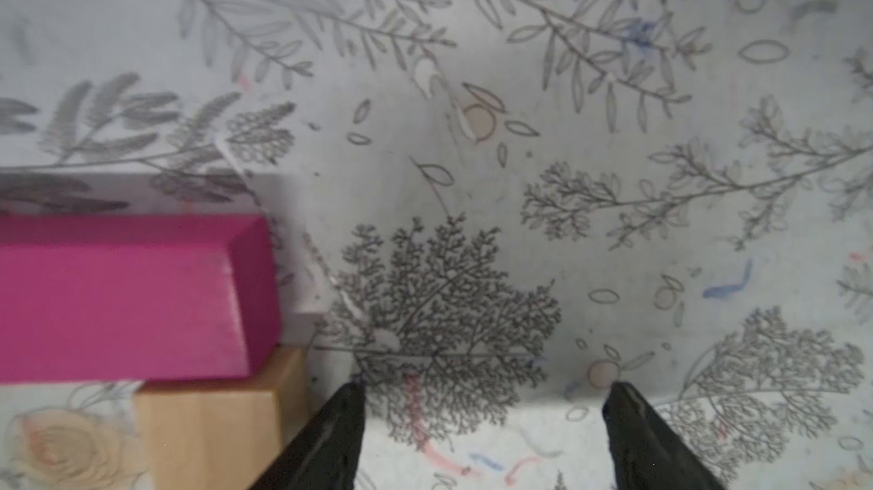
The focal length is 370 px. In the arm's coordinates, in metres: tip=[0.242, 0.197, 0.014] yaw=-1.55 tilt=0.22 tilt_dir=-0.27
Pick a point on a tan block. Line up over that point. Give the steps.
Tan block: at (217, 429)
Going straight down, the gripper lands at: (486, 390)
Error right in the picture ≈ -0.059 m
Error up in the picture ≈ 0.006 m (measured in the arm's xy plane; from this camera angle, the point appears below the landing spot)
Picture right, in the arm's axes = (cos(yaw), sin(yaw)) = (cos(-1.55), sin(-1.55)) = (0.021, -1.000)
Picture up, in the arm's axes = (-sin(yaw), cos(yaw)) = (1.000, 0.021)
Move = error right * picture right + error up * picture up = -0.059 * (0.021, -1.000) + 0.006 * (1.000, 0.021) = (0.005, 0.059) m
Target = tip + move = (0.242, 0.197) + (0.005, 0.059) = (0.247, 0.256) m
Distance to move = sqrt(0.005^2 + 0.059^2) = 0.059 m
Lined up before moving (within 0.02 m)? 0.059 >= 0.02, so no
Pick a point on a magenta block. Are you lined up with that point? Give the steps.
Magenta block: at (96, 296)
Going straight down, the gripper lands at: (486, 390)
Error right in the picture ≈ -0.074 m
Error up in the picture ≈ 0.037 m
Picture right, in the arm's axes = (cos(yaw), sin(yaw)) = (cos(-1.55), sin(-1.55)) = (0.021, -1.000)
Picture up, in the arm's axes = (-sin(yaw), cos(yaw)) = (1.000, 0.021)
Move = error right * picture right + error up * picture up = -0.074 * (0.021, -1.000) + 0.037 * (1.000, 0.021) = (0.035, 0.075) m
Target = tip + move = (0.242, 0.197) + (0.035, 0.075) = (0.277, 0.272) m
Distance to move = sqrt(0.035^2 + 0.075^2) = 0.083 m
Lined up (within 0.02 m)? 0.083 >= 0.02, so no
